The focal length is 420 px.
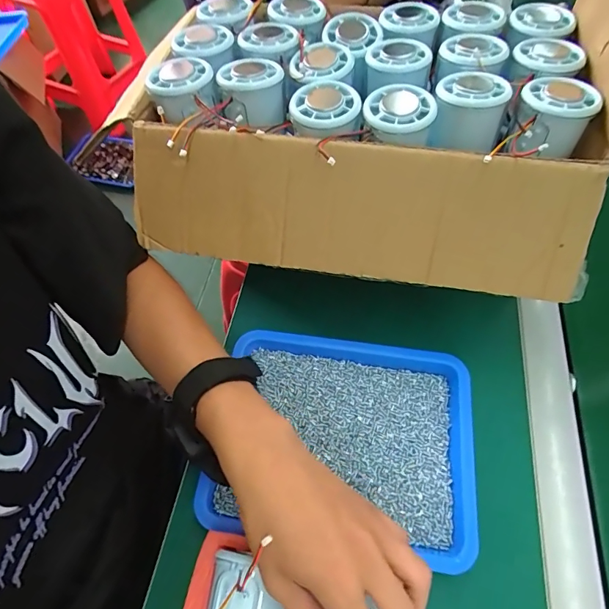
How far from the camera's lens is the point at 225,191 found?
0.339 m

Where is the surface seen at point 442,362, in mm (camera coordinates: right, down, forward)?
(127, 54, 383)

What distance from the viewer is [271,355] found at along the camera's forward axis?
40.4 centimetres

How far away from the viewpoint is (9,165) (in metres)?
0.233

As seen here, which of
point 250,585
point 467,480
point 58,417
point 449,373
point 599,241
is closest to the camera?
point 250,585

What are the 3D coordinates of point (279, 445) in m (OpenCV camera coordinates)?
(-0.016, 0.089, 0.264)

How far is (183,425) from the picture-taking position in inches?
12.41

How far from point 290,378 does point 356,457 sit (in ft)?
0.298

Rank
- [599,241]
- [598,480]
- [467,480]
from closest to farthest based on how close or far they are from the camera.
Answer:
[467,480] < [598,480] < [599,241]

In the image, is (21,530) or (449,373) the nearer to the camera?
(21,530)

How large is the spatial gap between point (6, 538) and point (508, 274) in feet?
1.346

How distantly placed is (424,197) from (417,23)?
174mm

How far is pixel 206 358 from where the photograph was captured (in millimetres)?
302

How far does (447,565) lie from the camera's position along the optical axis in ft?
0.983

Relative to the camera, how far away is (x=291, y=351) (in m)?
0.403

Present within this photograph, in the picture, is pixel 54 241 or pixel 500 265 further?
pixel 500 265

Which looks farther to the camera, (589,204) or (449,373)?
(449,373)

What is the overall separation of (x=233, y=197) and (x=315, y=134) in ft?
0.272

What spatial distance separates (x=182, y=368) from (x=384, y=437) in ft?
0.613

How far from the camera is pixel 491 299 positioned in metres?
0.391

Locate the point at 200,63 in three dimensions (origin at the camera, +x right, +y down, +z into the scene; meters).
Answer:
(-0.089, -0.206, 0.356)

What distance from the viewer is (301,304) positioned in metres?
0.462

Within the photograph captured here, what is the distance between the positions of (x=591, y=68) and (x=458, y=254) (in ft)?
0.611
